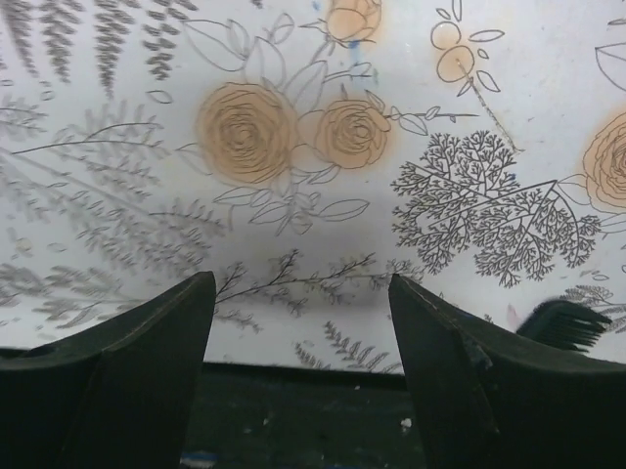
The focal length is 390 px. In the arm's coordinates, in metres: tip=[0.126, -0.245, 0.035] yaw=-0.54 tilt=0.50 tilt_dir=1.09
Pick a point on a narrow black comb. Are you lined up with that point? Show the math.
Narrow black comb: pixel (563, 324)
Going straight down, the gripper lands at: (304, 261)
Offset right in the picture ≈ 0.115 m
Offset up in the picture ≈ -0.025 m
Picture right, in the arm's axes = (cos(yaw), sin(yaw)) = (cos(-0.54), sin(-0.54)) = (0.858, -0.514)
Picture up, in the arm's axes = (-sin(yaw), cos(yaw)) = (0.514, 0.858)
Move = offset right × picture right + offset up × picture up = 0.115 × (0.858, -0.514) + (-0.025) × (0.514, 0.858) = (0.086, -0.081) m
Goal = tip + move = (0.126, -0.245) + (0.086, -0.081) = (0.212, -0.326) m
Distance to move = √(0.086² + (-0.081)²) = 0.118 m
Lined up (within 0.02 m)? 0.118 ≥ 0.02, so no
